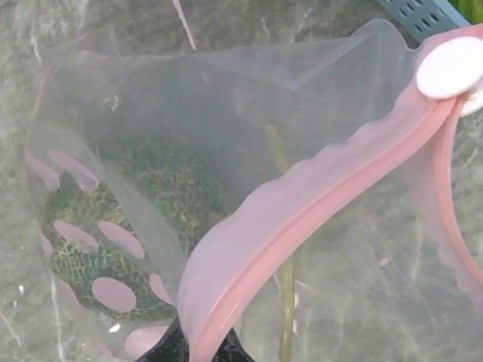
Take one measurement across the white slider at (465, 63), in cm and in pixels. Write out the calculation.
True span ~ 1.4 cm
Endpoints: (446, 97), (480, 39)
Span in the image = sqrt((480 - 446)**2 + (97 - 39)**2) = 67 px
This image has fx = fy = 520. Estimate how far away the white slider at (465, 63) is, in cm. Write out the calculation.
Distance from the camera = focal length * true span / span in the image = 520 * 1.4 / 67 = 10.9 cm
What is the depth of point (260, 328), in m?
0.418
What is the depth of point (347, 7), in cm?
37.5
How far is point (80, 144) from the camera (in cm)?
38.6
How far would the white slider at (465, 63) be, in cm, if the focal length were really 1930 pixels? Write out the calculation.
Distance from the camera = focal length * true span / span in the image = 1930 * 1.4 / 67 = 40.3 cm
